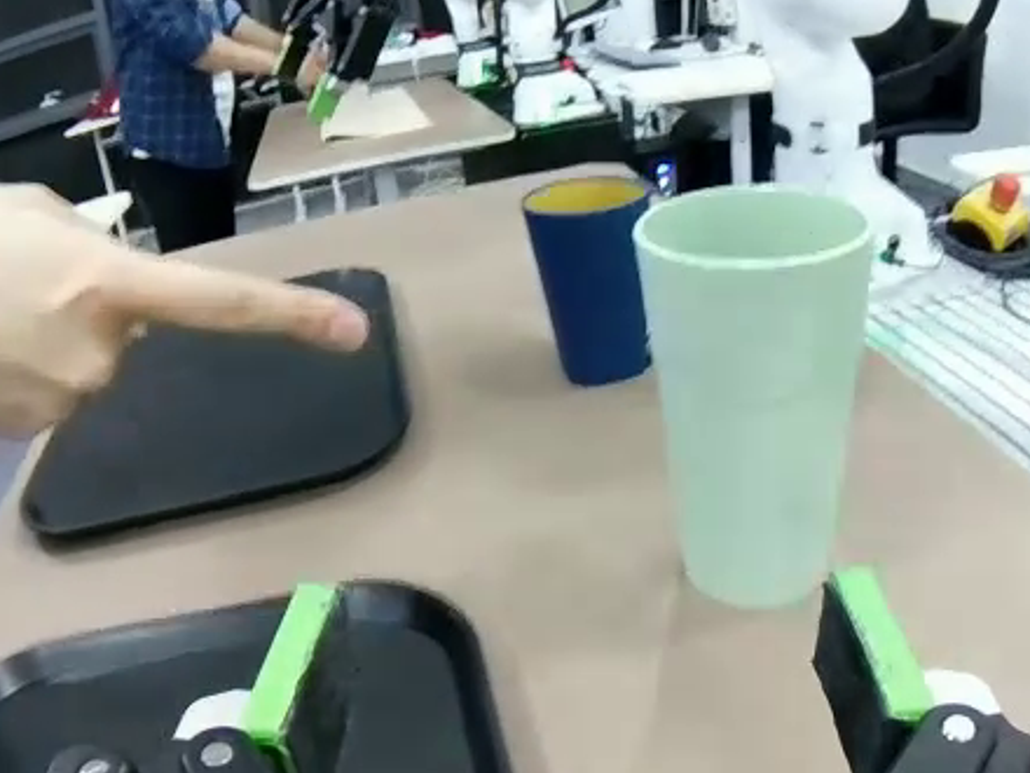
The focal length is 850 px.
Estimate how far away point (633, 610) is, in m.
0.358
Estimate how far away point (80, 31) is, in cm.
412.7
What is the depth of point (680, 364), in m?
0.304
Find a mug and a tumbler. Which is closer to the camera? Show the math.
Mug: pixel (588, 277), depth ≈ 49.8 cm
Tumbler: pixel (757, 397), depth ≈ 29.2 cm
Comparison: 29.2 < 49.8
Closer to the camera: tumbler
